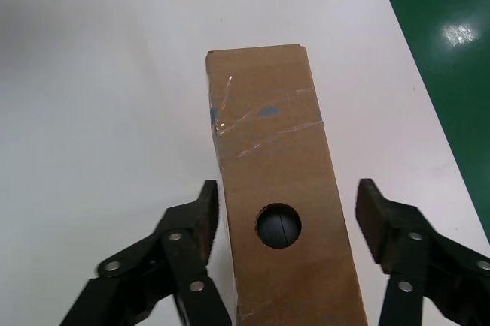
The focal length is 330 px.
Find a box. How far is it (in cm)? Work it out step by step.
Position in the image: (294, 270)
Opposite edges: (225, 201), (336, 187)
Apparent size = √((336 − 225)² + (201 − 187)²) = 112 px
Real size ≈ 4.8 cm
Depth = focal length × real size ÷ apparent size = 330 × 4.8 ÷ 112 = 14.1 cm
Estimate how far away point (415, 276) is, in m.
0.092
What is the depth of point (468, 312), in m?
0.098
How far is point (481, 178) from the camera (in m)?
0.392
